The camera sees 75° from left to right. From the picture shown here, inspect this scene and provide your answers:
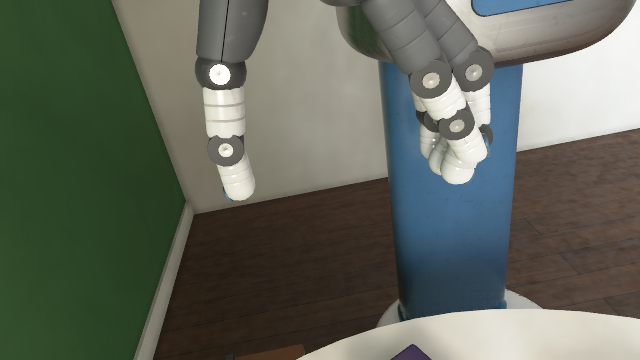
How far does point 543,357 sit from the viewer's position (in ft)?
1.840

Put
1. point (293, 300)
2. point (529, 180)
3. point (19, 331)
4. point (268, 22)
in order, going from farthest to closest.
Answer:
point (529, 180) → point (268, 22) → point (293, 300) → point (19, 331)

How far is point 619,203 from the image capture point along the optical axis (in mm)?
1929

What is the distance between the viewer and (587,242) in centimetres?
174.3

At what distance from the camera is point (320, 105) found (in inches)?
87.41

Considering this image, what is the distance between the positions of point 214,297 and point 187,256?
380mm

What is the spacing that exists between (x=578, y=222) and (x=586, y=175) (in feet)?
1.442

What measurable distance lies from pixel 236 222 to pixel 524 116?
1748mm

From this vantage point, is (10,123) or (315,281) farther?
(315,281)

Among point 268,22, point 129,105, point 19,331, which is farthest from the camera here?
point 268,22

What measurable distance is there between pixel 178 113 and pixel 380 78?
62.42 inches

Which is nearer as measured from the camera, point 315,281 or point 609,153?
point 315,281

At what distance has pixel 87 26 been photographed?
159.8 centimetres

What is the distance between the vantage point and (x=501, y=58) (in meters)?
0.548

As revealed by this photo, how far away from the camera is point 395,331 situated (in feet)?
2.084

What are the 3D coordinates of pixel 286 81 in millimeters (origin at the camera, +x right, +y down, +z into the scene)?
(-173, -508, 2139)

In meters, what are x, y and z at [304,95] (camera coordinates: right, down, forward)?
(-0.082, -0.445, 2.185)

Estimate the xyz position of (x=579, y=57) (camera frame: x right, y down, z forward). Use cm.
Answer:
(141.0, -66.5, 225.4)

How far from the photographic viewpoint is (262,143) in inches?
90.01

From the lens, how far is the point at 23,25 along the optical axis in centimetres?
120.2

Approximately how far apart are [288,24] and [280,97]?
365mm

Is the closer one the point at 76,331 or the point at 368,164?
the point at 76,331

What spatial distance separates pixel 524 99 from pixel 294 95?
1295 mm
